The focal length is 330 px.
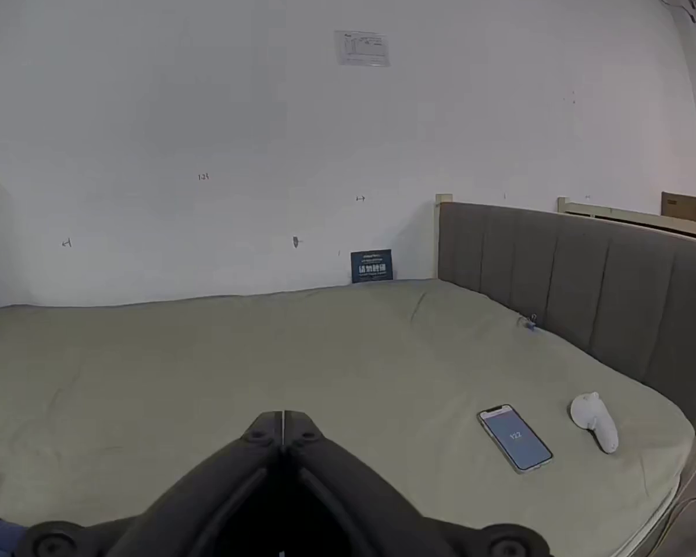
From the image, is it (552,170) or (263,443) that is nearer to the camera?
(263,443)

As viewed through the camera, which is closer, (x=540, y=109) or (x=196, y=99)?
(x=196, y=99)

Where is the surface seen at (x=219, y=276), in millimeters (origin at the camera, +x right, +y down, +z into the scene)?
(-504, -6, 1233)

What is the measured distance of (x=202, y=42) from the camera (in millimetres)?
988

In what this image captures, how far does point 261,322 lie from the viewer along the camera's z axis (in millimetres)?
943

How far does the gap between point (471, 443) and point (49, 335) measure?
1.173 metres

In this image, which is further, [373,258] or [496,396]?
[373,258]

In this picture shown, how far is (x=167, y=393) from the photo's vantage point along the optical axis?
1.819 ft

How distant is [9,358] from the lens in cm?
55.9

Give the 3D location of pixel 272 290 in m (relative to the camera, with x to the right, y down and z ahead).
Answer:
(-0.301, 0.048, 1.307)

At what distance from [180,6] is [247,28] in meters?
0.310

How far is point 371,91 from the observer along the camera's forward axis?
122.2 centimetres

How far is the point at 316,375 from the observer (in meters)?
0.661

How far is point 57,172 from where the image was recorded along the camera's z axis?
0.936 metres

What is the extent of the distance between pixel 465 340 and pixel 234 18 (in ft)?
4.570

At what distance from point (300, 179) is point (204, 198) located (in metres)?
0.377

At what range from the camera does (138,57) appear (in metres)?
0.924

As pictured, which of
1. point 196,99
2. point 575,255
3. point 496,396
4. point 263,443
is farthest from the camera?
point 196,99

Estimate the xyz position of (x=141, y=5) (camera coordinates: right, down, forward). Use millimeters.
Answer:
(-788, -1141, 854)

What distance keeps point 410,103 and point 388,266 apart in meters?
0.703

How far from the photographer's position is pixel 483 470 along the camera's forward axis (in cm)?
40.6

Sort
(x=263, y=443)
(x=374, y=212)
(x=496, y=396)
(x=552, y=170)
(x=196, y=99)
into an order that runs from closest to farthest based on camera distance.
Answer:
(x=263, y=443) < (x=496, y=396) < (x=196, y=99) < (x=374, y=212) < (x=552, y=170)

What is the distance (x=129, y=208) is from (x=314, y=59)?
0.953 metres
